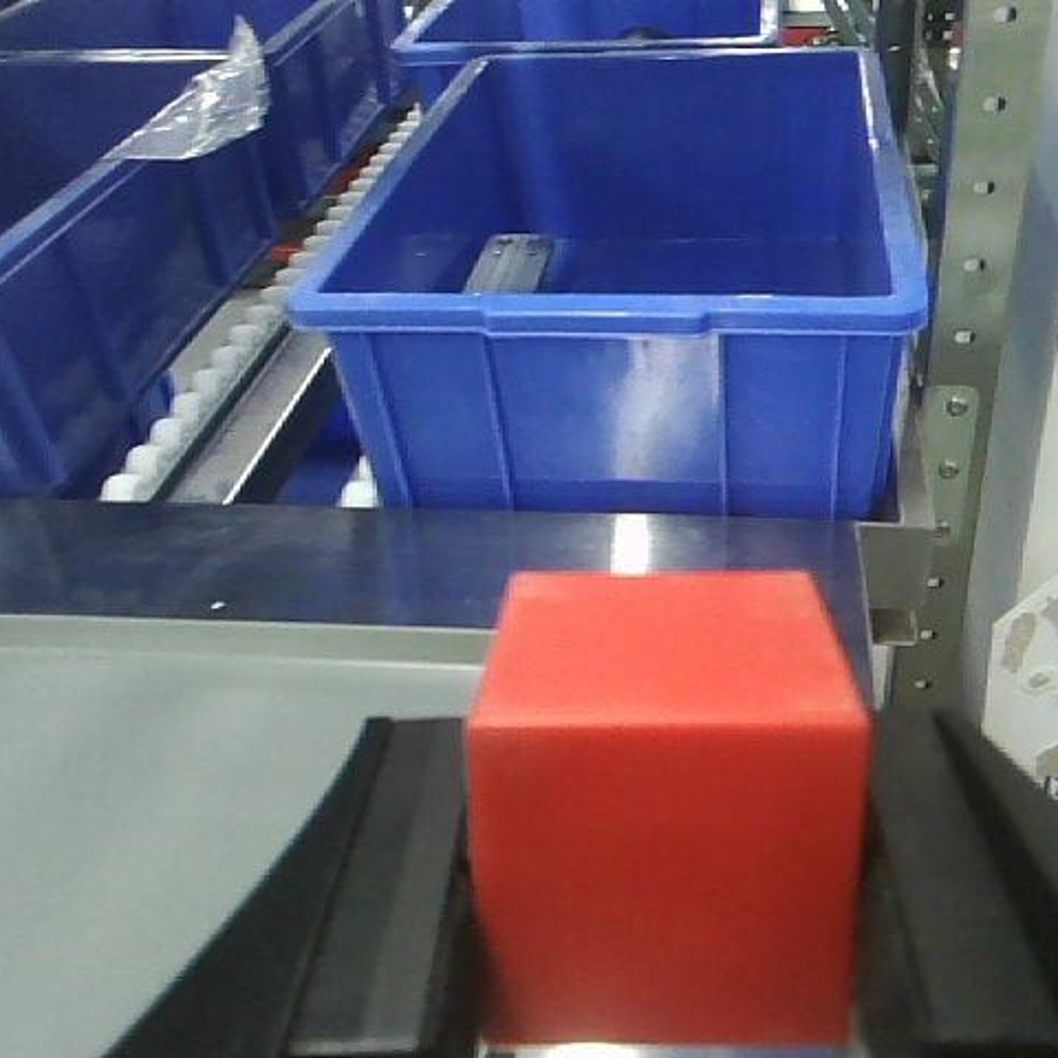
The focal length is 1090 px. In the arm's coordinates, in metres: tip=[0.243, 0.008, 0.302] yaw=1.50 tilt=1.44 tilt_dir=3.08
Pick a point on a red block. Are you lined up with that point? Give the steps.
Red block: pixel (664, 807)
Where the gripper would land if it went straight down: (658, 766)
Error right in the image ≈ 0.002 m
Error up in the image ≈ -0.023 m
Image right, in the arm's axes = (cos(yaw), sin(yaw)) = (cos(1.50), sin(1.50)) = (0.071, 0.997)
Image up, in the arm's axes = (-sin(yaw), cos(yaw)) = (-0.997, 0.071)
Move = error right * image right + error up * image up = 0.002 * (0.071, 0.997) + (-0.023) * (-0.997, 0.071) = (0.023, 0.000) m
New position = tip + move = (0.243, 0.008) + (0.023, 0.000) = (0.266, 0.008) m
Distance to move = sqrt(0.023^2 + 0.000^2) = 0.023 m
Lined up (within 0.02 m)? 0.023 >= 0.02, so no
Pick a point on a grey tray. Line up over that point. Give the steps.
Grey tray: pixel (106, 748)
Where the gripper would land if it went straight down: (658, 766)
Error right in the image ≈ -0.249 m
Error up in the image ≈ 0.275 m
Image right, in the arm's axes = (cos(yaw), sin(yaw)) = (cos(1.50), sin(1.50)) = (0.071, 0.997)
Image up, in the arm's axes = (-sin(yaw), cos(yaw)) = (-0.997, 0.071)
Move = error right * image right + error up * image up = -0.249 * (0.071, 0.997) + 0.275 * (-0.997, 0.071) = (-0.292, -0.229) m
New position = tip + move = (0.243, 0.008) + (-0.292, -0.229) = (-0.049, -0.221) m
Distance to move = sqrt((-0.292)^2 + (-0.229)^2) = 0.371 m
Lined up before the move (within 0.02 m)? 0.371 >= 0.02, so no
